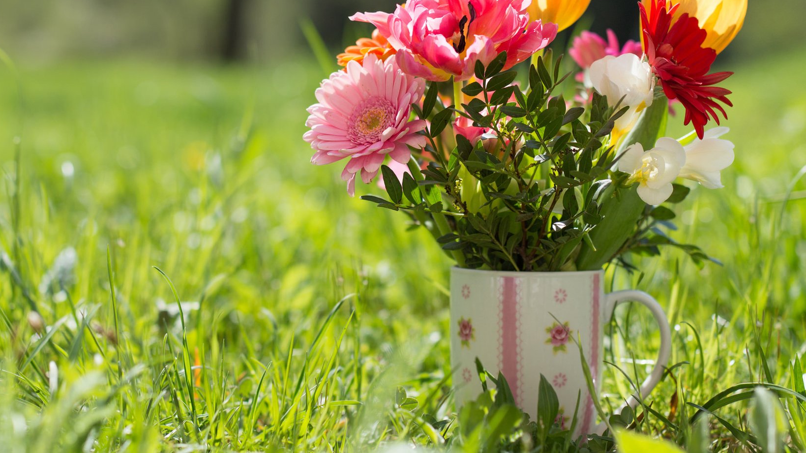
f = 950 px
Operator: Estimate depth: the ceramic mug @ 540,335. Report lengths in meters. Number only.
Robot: 0.529
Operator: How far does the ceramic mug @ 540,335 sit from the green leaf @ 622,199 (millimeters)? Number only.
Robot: 89
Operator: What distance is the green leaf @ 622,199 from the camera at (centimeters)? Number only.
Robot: 53.0
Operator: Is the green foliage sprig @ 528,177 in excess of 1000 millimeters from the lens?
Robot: nope
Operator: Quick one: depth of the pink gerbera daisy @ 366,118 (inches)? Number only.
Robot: 20.0
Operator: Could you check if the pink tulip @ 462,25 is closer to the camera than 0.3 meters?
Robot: nope
